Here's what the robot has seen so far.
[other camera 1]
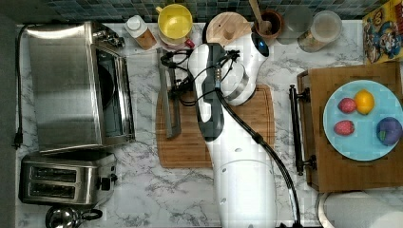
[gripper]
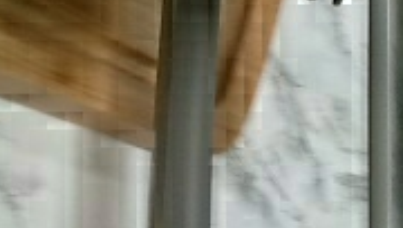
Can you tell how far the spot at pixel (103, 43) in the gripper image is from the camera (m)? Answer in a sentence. The camera is 0.212 m from the spot at pixel (103, 43) in the gripper image.
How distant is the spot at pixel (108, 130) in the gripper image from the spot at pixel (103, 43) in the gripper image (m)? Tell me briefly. Roughly 0.031 m in a straight line.
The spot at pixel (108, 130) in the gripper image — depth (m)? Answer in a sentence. It's about 0.227 m away.
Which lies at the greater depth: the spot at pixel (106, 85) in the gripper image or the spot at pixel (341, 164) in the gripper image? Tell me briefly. The spot at pixel (341, 164) in the gripper image.
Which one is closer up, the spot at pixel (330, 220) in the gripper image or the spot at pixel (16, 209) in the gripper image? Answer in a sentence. The spot at pixel (16, 209) in the gripper image is nearer.
